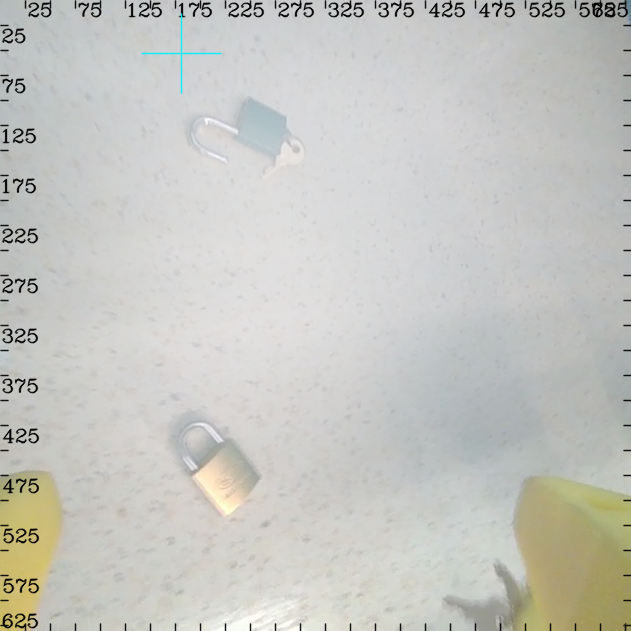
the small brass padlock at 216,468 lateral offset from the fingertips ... Left 3.0 cm
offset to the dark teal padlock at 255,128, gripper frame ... Left 1.7 cm, then up 3.8 cm, then forward 21.5 cm
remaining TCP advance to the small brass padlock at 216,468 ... 10.0 cm
